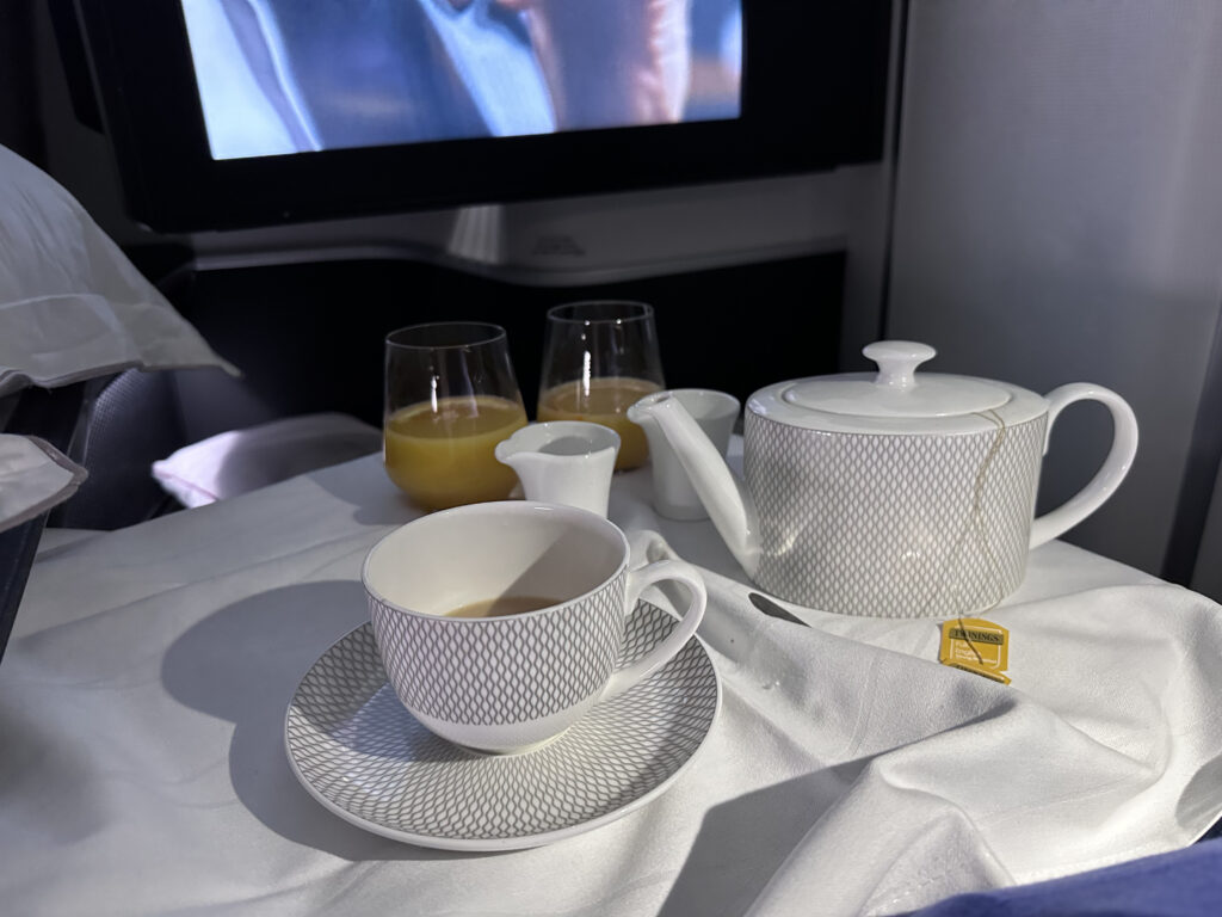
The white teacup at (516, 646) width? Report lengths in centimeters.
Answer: Roughly 8.4cm.
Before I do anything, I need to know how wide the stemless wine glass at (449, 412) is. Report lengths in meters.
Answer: Roughly 0.069m.
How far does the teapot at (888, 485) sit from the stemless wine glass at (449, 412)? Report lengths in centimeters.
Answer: Roughly 22.5cm.
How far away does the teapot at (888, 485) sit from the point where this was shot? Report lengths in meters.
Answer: Roughly 0.482m.
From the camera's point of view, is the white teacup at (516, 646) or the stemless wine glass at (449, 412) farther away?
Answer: The stemless wine glass.
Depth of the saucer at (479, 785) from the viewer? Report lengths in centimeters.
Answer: Roughly 40.5cm.
